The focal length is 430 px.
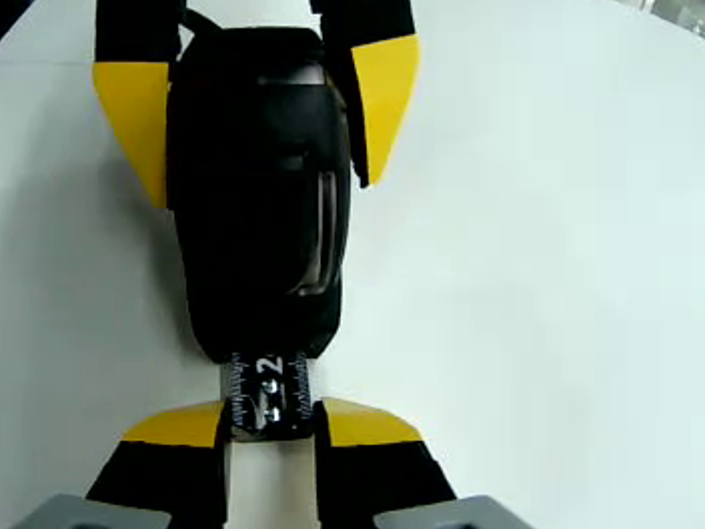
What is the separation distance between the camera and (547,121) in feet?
0.814

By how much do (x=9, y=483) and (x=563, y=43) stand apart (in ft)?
1.607

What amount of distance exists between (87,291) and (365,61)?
128mm

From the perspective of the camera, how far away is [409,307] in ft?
0.528

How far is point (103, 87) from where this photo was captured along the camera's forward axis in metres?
0.088

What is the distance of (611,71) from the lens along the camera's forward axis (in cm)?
32.5

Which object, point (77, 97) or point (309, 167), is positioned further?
point (77, 97)

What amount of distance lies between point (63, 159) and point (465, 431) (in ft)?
0.705

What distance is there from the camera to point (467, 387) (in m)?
0.148

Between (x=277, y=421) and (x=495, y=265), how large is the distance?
112 mm

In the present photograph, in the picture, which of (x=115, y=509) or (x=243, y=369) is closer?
(x=115, y=509)

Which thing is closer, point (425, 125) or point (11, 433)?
point (11, 433)

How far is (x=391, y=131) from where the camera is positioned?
12.6 centimetres

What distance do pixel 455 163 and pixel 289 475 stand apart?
161 mm

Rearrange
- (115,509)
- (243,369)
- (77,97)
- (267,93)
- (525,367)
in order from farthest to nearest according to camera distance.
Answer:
(77,97), (525,367), (243,369), (267,93), (115,509)

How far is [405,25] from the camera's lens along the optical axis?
10.6 centimetres

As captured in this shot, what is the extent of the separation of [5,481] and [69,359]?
0.177 feet

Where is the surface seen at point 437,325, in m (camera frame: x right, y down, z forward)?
(0.033, 0.023, 0.159)

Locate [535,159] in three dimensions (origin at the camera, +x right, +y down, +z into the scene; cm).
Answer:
(10.7, -5.5, 22.3)

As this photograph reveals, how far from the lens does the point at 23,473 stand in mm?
98

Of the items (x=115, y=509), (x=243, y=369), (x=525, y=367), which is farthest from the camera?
(x=525, y=367)

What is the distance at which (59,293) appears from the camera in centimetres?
13.5

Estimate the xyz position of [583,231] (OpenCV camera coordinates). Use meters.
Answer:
(0.123, -0.012, 0.200)
